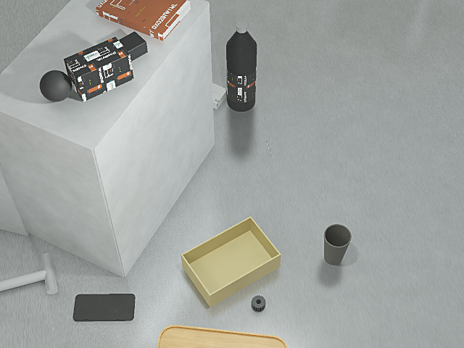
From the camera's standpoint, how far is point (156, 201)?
1.958m

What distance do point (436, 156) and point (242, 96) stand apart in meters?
0.596

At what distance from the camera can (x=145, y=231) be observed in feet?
6.440

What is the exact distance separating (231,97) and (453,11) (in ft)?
2.880

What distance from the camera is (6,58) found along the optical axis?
2.432 metres

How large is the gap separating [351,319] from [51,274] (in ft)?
2.539

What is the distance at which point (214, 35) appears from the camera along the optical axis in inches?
98.12

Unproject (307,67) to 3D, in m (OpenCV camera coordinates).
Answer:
(0.240, -0.340, 2.400)

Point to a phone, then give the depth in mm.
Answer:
[104, 307], 1890 mm

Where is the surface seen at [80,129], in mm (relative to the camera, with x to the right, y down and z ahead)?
(-315, -93, 1555)

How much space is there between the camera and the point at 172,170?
198.0cm

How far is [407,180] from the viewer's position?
2.132m

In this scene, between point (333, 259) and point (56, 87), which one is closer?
point (56, 87)

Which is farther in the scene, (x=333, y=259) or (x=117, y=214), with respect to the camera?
(x=333, y=259)

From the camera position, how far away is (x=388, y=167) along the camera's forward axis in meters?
2.161

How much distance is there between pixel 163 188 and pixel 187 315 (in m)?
0.335

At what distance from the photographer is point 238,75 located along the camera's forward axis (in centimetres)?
216.5

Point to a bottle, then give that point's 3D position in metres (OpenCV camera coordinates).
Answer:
[241,69], at (0.028, -0.298, 2.145)
